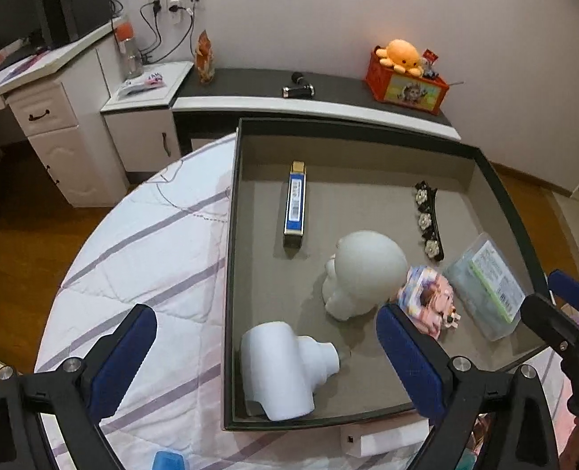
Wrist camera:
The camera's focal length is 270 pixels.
Input: Give me the range from the camera to the grey tray at 493,184. In inches, please. Format: JSON
Output: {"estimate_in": 9.6}
Input: What's the camera depth reading for the white fitting at 284,369, in inches? Format: JSON
Output: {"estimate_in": 5.0}
Input: Quick one: the spot at pixel 356,327 nearer the lens than the spot at pixel 168,410? Format: JSON
Output: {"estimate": false}
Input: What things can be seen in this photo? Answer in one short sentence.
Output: There is a grey tray holding white plastic-looking objects, a narrow blue and white box, a colourful figure and a clear pack, with cabinets, an orange plush toy and a red box behind.
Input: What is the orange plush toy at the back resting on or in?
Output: A red box
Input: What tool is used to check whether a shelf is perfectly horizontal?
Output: A spirit level
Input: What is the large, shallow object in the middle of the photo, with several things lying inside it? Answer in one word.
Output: Tray
Input: how far is it the grey tray at 493,184 to the spot at pixel 168,410
In inches, please. Format: JSON
Output: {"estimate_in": 14.5}
